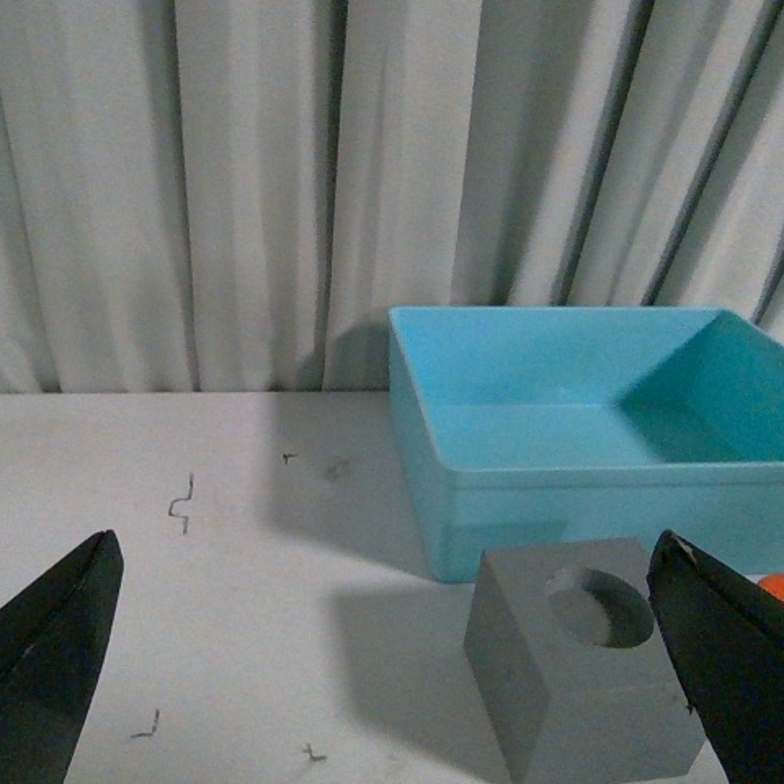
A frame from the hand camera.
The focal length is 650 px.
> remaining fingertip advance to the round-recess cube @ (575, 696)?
0.096 meters
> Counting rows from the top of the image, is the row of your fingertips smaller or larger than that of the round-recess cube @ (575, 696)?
smaller
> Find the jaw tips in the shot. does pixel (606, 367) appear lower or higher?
higher
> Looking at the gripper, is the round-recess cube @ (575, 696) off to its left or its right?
right
